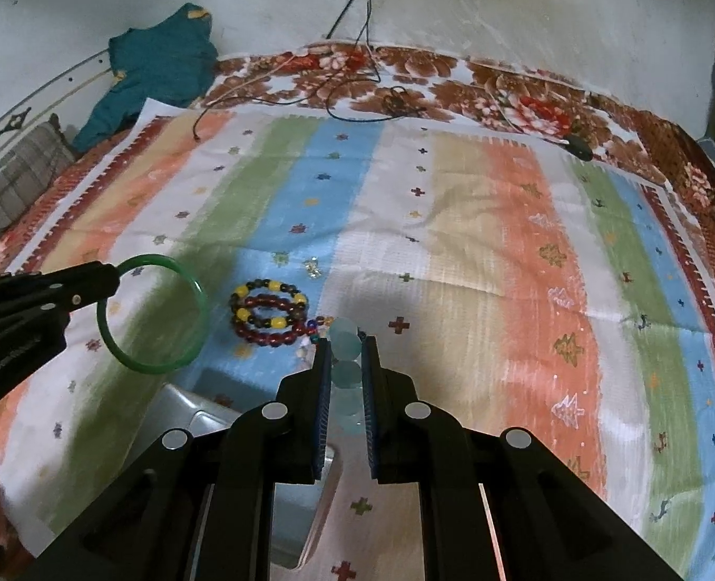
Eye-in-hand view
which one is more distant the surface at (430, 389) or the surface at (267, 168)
The surface at (267, 168).

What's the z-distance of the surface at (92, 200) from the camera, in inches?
18.3 inches.

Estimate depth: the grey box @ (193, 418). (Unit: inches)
9.4 inches.

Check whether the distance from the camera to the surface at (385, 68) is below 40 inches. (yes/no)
Yes.

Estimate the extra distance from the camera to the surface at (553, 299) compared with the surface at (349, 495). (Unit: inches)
4.3 inches.

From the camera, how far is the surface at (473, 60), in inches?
26.6 inches.

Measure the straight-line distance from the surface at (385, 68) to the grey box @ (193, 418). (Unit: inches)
34.6 inches.

